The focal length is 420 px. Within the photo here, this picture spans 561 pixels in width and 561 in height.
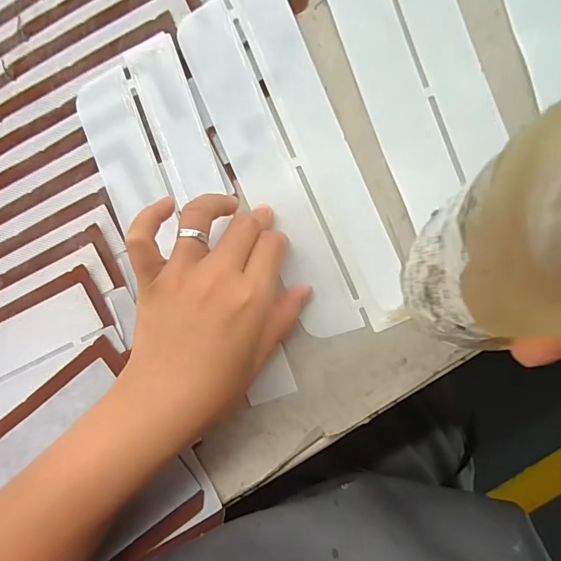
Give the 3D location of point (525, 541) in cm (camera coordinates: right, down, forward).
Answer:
(12.3, 13.3, 21.4)

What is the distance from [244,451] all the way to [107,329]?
0.117m

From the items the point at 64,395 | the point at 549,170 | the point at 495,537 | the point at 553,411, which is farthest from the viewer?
the point at 553,411

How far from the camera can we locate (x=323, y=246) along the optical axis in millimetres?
272

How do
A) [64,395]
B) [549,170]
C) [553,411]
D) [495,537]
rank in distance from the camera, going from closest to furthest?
1. [549,170]
2. [495,537]
3. [64,395]
4. [553,411]

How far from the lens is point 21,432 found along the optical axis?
9.99 inches

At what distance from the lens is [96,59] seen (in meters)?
0.270

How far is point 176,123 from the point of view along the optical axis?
26.9cm

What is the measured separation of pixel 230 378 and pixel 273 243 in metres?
0.073

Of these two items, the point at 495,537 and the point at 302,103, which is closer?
the point at 495,537

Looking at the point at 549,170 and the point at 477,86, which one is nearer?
the point at 549,170

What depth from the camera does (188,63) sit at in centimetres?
27.1

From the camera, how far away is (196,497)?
0.251m

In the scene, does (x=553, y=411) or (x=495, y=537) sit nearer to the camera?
(x=495, y=537)

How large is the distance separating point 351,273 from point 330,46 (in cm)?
13.9

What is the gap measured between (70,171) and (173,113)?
2.90 inches

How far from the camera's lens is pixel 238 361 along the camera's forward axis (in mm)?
204

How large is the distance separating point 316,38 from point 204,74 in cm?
7.2

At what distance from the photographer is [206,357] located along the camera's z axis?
19.4 cm

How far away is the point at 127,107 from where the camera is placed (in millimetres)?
265

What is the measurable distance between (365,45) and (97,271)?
0.704 ft

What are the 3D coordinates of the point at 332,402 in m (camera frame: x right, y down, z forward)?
(0.031, 0.076, 0.259)

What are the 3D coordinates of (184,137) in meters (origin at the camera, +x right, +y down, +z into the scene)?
(-0.061, -0.086, 0.270)
